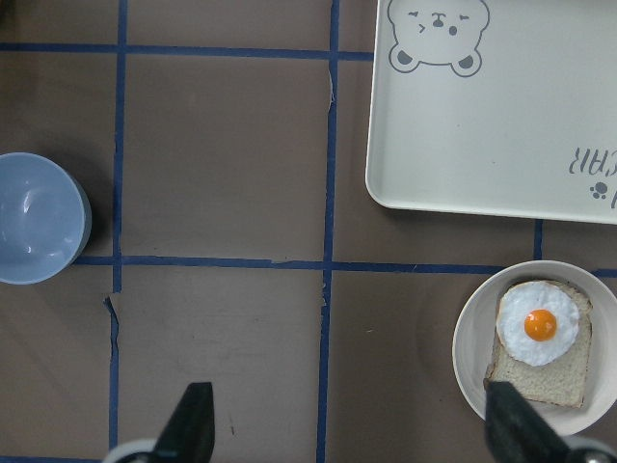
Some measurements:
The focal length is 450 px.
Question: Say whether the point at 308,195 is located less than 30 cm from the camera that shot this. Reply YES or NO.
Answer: NO

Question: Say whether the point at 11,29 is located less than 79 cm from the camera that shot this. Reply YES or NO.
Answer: YES

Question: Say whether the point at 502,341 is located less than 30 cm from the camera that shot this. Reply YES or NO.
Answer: NO

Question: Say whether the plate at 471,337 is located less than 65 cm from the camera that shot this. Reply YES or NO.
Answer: YES

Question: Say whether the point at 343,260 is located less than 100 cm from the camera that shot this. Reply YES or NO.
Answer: YES

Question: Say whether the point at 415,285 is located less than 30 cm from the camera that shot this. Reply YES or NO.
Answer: NO

